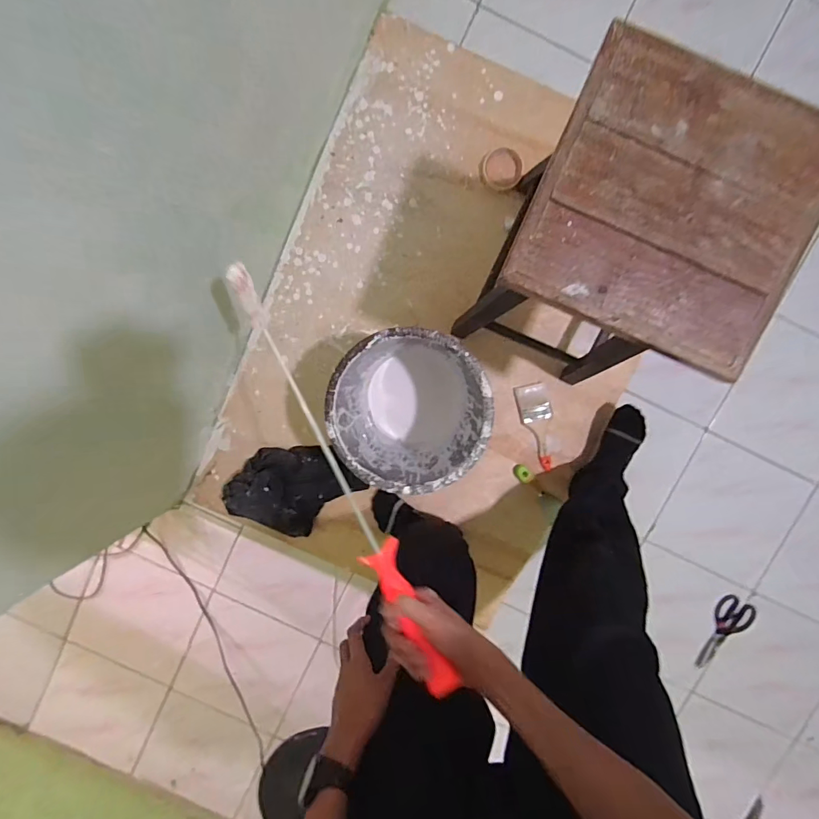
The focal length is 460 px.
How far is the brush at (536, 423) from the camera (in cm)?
108.6
